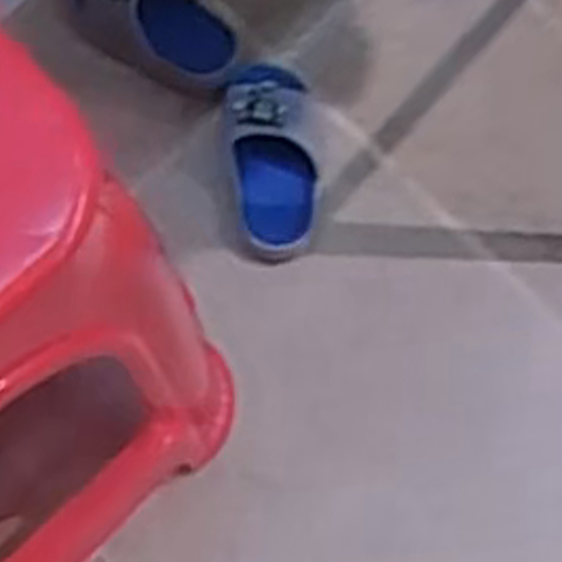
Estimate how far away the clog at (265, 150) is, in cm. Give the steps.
Endpoints: (259, 63), (287, 258)
Real size ≈ 16.3 cm
Apparent size = √((287 - 259)² + (258 - 63)²) = 197 px
Focal length ≈ 1300 px
Distance from the camera = focal length · real size / apparent size = 1300 · 16.3 / 197 = 107.6 cm
